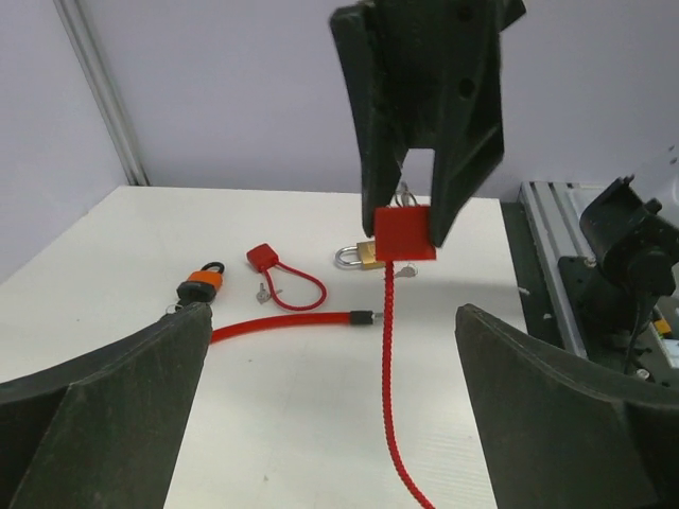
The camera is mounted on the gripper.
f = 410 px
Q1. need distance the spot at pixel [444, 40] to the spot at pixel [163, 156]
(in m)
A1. ~0.739 m

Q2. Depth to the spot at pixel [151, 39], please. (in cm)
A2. ~67.3 cm

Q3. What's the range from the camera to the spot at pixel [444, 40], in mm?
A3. ~193 mm

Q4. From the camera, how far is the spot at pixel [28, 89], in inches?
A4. ~23.6 in

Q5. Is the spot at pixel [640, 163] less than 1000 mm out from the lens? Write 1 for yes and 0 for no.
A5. 1

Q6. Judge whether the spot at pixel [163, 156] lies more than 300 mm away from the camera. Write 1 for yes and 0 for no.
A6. 1

